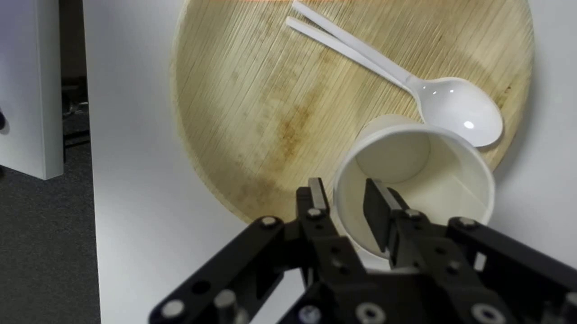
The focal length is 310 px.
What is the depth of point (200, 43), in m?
0.238
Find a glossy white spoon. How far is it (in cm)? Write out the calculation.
Position in the image: (426, 92)
Opposite edges: (286, 19), (503, 131)
Size in pixels = sqrt((503 - 286)^2 + (131 - 19)^2) = 244 px
Physical size ≈ 16.6 cm
Distance = focal length * physical size / size in pixels = 310 * 16.6 / 244 = 21.1 cm
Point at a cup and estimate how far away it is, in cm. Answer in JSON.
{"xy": [444, 189], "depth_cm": 21.1}
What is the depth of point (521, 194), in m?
0.250
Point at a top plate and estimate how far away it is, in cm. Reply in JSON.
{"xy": [252, 112], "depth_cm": 26.2}
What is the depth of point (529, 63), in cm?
18.4
